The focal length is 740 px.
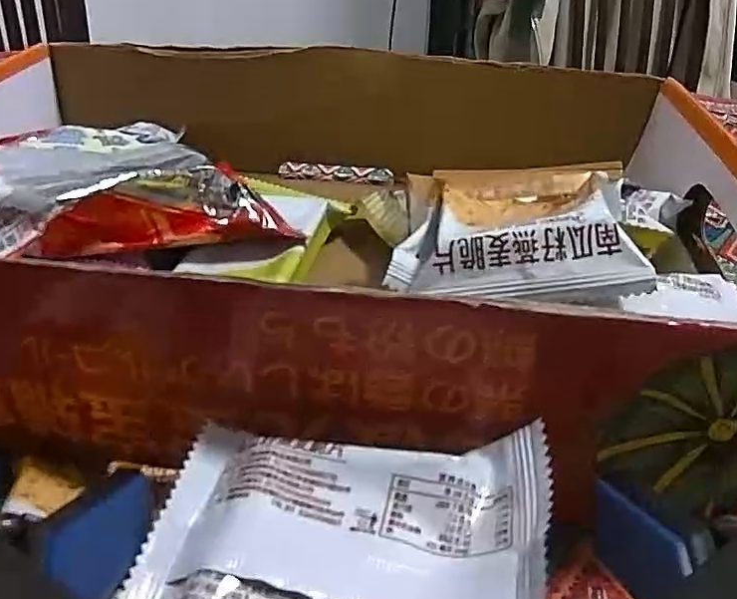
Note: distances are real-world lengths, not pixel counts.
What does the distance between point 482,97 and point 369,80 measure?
5.5cm

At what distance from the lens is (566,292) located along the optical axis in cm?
17.9

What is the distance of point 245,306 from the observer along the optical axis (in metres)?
0.151

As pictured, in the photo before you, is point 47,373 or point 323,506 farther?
point 47,373

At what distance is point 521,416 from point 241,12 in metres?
1.845

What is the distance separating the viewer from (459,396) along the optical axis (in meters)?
0.159

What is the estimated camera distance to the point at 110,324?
0.159 meters

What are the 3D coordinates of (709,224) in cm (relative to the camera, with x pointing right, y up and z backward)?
(13.4, 3.0, -26.9)

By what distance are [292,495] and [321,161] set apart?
253mm

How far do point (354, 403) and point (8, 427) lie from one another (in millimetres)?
100

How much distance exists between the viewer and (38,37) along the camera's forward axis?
102.0 centimetres

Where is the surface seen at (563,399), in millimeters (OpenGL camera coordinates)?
(42, -22, -156)

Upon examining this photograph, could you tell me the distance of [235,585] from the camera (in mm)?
118

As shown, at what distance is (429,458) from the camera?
15.4 cm

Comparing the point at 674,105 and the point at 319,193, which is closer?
the point at 674,105

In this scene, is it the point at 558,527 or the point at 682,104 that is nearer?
the point at 558,527

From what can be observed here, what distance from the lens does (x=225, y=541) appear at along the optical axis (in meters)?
0.128
